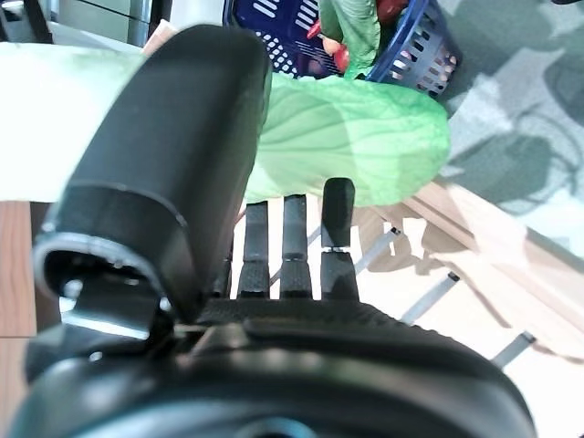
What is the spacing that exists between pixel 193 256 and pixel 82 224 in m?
0.020

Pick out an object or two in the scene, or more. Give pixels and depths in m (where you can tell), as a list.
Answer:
- basket (422, 57): 0.422 m
- cabbage (355, 138)

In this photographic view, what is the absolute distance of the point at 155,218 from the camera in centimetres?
5.1

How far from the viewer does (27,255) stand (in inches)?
15.03

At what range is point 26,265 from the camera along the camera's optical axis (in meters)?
0.370

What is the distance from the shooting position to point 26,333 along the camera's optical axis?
0.305m

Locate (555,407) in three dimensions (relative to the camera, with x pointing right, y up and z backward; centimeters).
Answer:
(23.6, -15.3, -21.9)

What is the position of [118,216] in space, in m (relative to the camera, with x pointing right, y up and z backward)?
(-0.027, 0.001, -0.049)

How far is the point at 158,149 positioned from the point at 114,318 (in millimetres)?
33

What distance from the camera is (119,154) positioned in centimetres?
5.5

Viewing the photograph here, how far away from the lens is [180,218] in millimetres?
53

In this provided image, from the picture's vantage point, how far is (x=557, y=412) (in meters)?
0.218

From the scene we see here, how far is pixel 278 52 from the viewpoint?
639 mm
